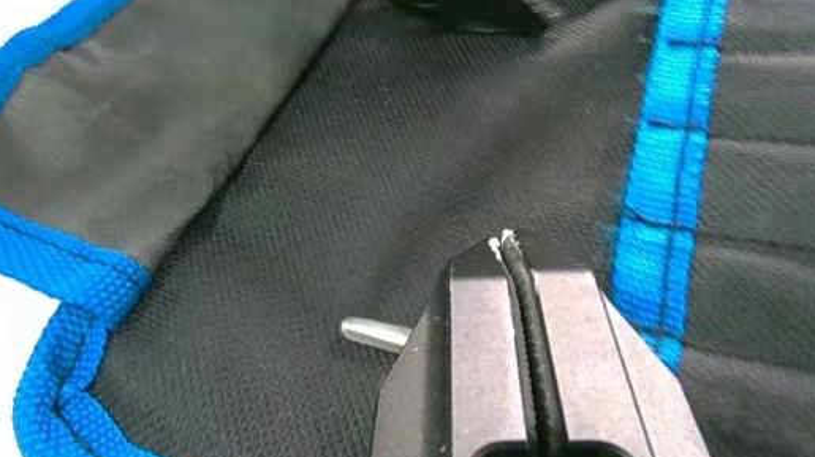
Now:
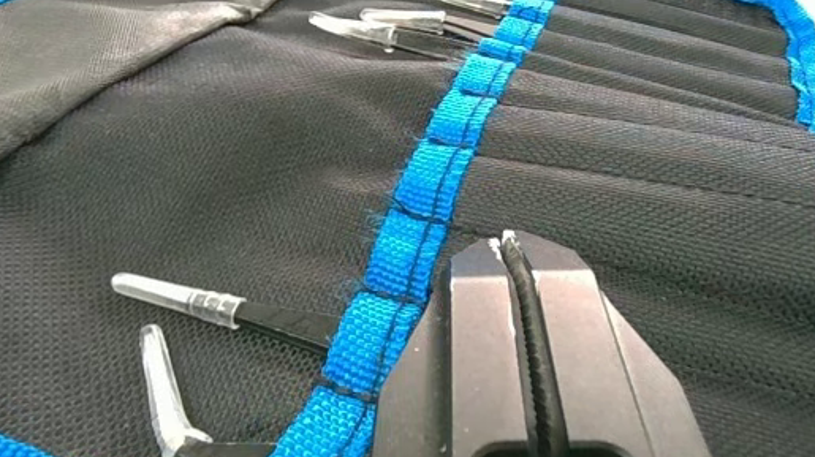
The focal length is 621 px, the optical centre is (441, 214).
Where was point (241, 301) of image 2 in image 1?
hidden
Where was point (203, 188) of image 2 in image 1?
[408, 208]
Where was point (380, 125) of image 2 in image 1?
[585, 106]
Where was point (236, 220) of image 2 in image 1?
[449, 241]
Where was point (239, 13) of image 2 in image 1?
out of view
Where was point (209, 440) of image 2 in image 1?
out of view
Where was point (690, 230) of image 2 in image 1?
out of view
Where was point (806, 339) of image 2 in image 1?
out of view
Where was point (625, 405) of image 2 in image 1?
on the gripper
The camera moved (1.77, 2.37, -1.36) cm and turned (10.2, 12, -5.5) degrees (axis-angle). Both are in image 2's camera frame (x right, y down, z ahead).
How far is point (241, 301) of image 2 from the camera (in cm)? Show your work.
In image 1: hidden, so can't triangulate
Depth ≈ 11.0 cm
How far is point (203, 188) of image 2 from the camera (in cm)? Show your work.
In image 1: (408, 208)
Lens distortion: small
With the camera's turn undone = (408, 208) rotated by (-10.2, -12, 5.5) degrees = (268, 312)
Disparity in y = 312 − 188 = 124 px
Pixels from centre = 312 − 214 = 98 px
Depth = (focal length × move down − pixels from centre × move ahead) / disparity = (621 × 2.37 − 98 × (-1.36)) / 124 = (1471.77 − (-133.28)) / 124 = 1605.05 / 124 = 12.9 cm
